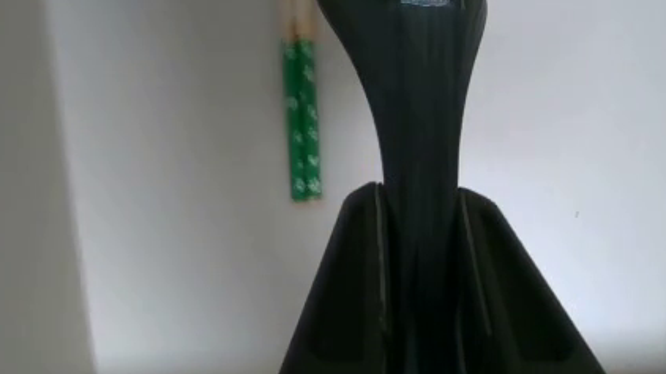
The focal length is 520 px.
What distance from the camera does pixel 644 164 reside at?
238mm

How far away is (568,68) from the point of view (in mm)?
236

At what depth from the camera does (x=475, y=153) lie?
0.819 feet

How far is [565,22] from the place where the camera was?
23.3cm

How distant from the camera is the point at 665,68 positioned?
0.230 m

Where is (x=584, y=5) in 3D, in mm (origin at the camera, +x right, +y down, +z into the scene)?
(115, -83, 231)

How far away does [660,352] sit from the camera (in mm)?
265

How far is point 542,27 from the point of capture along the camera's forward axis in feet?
0.770

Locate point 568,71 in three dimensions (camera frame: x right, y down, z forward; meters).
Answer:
(0.111, -0.054, 0.236)

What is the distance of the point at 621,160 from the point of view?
0.240 metres

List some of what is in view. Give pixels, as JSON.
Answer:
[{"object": "chopsticks", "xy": [299, 92]}, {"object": "black spoon-like utensil", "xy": [400, 29]}]
